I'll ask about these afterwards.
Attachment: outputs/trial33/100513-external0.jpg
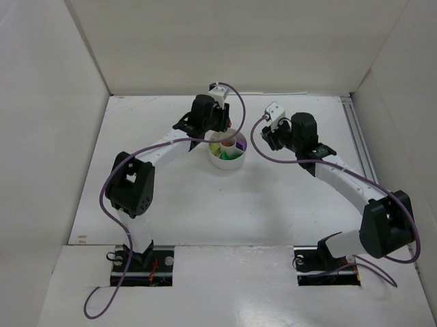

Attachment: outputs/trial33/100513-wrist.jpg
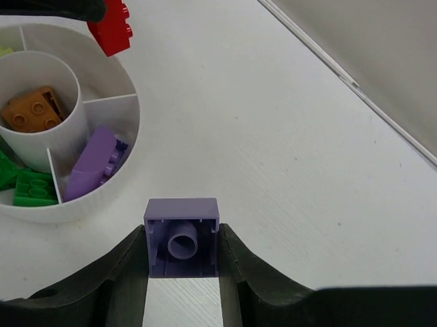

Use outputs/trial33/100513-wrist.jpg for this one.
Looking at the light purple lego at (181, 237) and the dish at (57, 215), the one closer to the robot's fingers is the light purple lego.
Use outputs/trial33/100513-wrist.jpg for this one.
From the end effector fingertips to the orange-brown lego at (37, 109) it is 16.2 centimetres.
